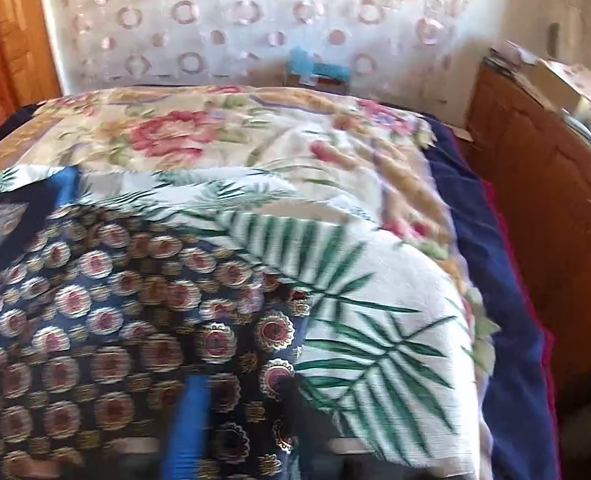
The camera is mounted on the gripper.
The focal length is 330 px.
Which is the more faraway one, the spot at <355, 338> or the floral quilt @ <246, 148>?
The floral quilt @ <246, 148>
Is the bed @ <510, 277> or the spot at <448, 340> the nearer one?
The spot at <448, 340>
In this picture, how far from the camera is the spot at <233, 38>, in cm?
158.6 cm
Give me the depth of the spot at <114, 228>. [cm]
16.7 cm
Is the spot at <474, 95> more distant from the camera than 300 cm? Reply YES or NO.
NO
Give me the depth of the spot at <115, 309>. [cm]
12.9 cm
